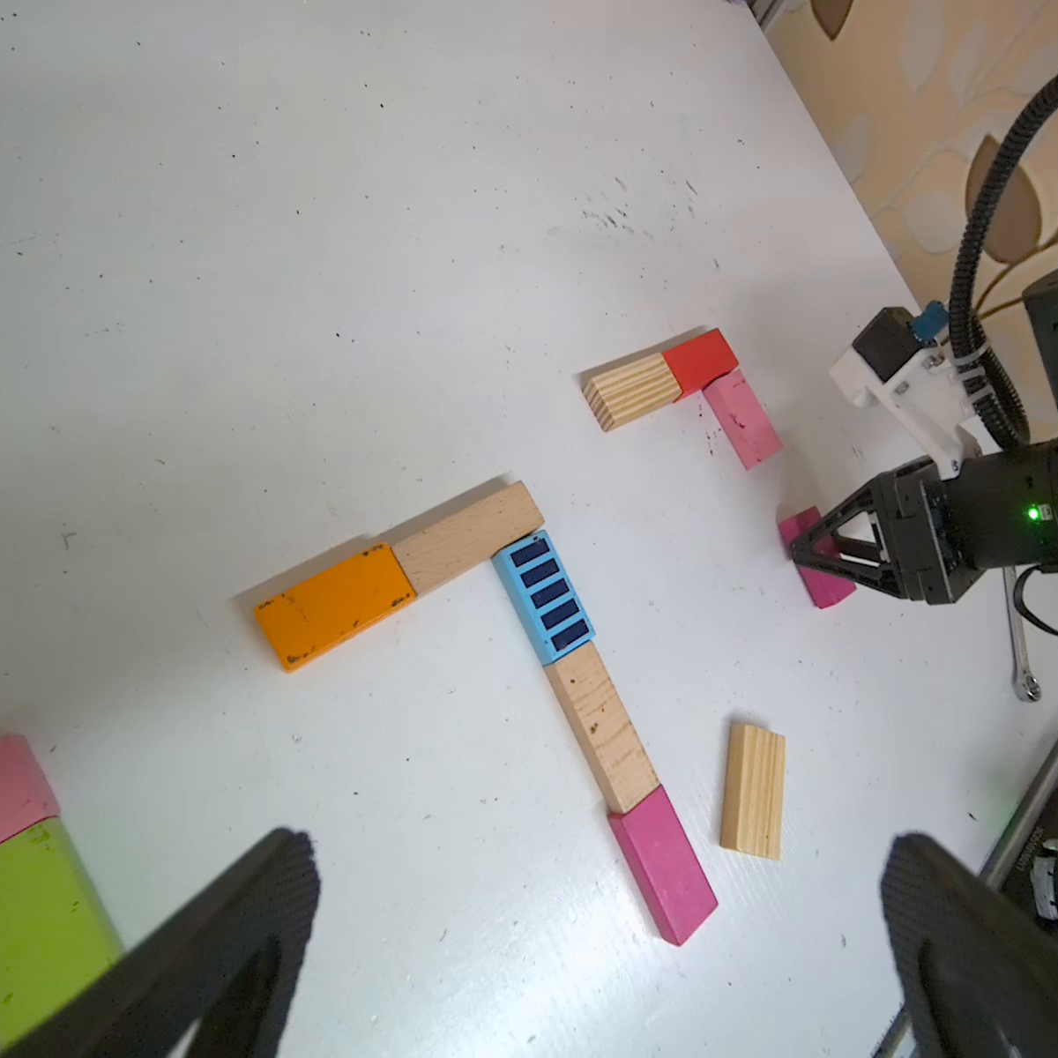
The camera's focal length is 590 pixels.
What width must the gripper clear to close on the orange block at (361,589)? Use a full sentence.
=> For the orange block at (361,589), the width is 1.1 inches.
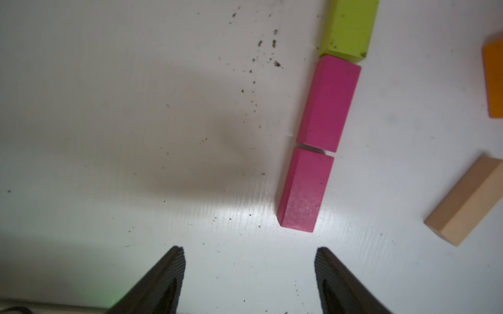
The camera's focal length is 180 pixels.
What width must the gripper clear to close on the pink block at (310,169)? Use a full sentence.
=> For the pink block at (310,169), the width is 1.2 inches.
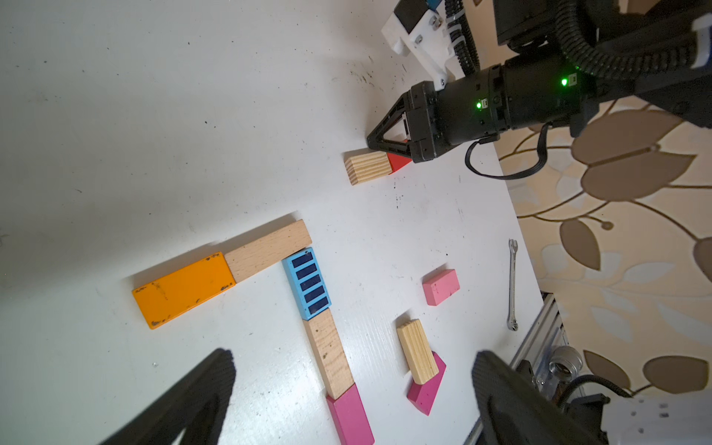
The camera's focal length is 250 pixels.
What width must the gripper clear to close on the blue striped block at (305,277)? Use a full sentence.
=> For the blue striped block at (305,277), the width is 1.2 inches.
